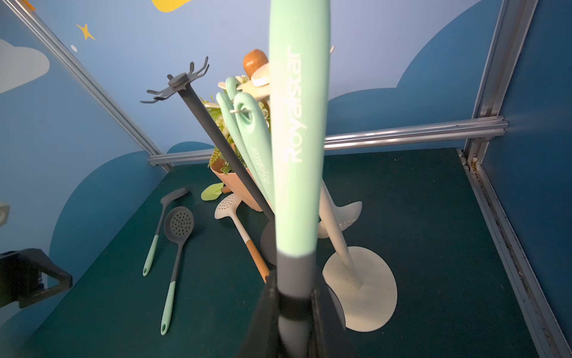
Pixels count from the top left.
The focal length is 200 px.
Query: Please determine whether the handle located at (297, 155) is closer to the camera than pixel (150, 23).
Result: Yep
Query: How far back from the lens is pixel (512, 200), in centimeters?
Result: Around 39 cm
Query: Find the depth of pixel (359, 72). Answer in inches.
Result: Around 19 in
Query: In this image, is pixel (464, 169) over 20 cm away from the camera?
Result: Yep
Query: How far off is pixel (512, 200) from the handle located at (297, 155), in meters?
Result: Around 0.55 m
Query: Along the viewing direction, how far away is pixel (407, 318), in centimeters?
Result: Around 34 cm
